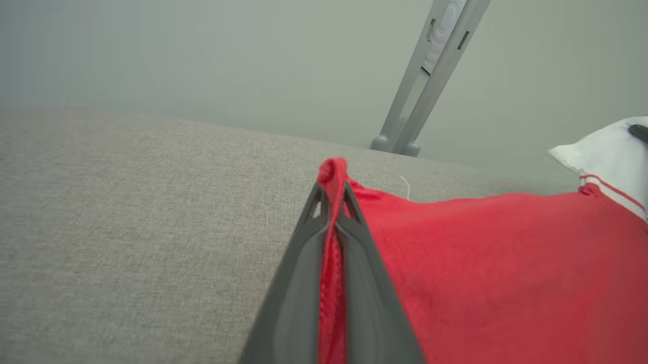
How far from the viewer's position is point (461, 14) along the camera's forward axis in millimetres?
436

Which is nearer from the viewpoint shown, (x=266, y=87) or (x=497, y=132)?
(x=266, y=87)

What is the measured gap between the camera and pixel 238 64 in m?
0.459

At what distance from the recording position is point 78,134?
0.217 metres

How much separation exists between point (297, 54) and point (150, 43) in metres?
0.256

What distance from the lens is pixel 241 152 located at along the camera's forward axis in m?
0.247

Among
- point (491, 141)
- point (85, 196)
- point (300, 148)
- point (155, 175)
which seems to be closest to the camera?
point (85, 196)

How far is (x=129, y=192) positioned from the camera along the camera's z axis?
0.177m

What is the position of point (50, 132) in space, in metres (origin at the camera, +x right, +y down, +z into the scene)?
(-0.247, -0.037, 0.210)

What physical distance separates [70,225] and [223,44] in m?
0.387

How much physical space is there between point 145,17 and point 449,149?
69.3 cm

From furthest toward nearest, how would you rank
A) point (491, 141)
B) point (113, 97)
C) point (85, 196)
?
1. point (491, 141)
2. point (113, 97)
3. point (85, 196)

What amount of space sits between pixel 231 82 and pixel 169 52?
112 millimetres

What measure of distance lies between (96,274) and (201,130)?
172mm

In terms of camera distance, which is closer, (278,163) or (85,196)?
(85,196)

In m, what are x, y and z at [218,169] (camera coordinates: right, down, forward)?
(-0.093, -0.004, 0.217)

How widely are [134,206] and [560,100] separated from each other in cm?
82.2

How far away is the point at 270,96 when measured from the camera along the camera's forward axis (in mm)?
507

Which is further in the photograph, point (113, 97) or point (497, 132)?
point (497, 132)

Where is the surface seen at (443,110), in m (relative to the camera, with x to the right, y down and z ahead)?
(0.274, -0.146, 0.567)

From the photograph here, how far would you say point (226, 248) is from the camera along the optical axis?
15.9 cm

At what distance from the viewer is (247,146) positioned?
257 mm

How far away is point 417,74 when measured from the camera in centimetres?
50.6
